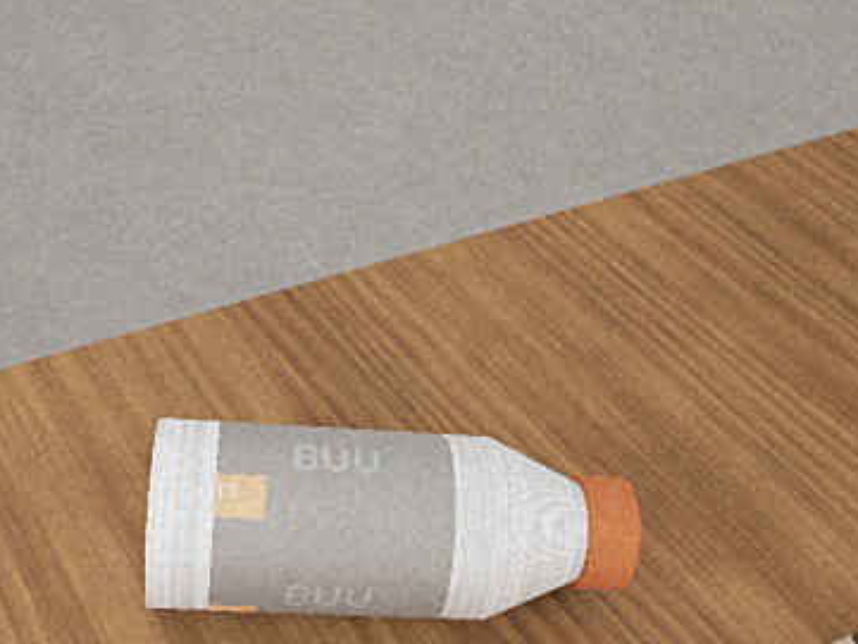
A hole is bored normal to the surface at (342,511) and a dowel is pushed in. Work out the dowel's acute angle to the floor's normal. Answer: 34 degrees
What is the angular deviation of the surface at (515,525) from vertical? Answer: 46 degrees
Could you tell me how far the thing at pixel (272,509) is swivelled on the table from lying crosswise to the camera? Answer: 5 degrees
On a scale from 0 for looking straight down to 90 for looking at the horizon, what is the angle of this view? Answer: 51 degrees
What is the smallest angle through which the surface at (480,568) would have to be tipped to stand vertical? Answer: 25 degrees
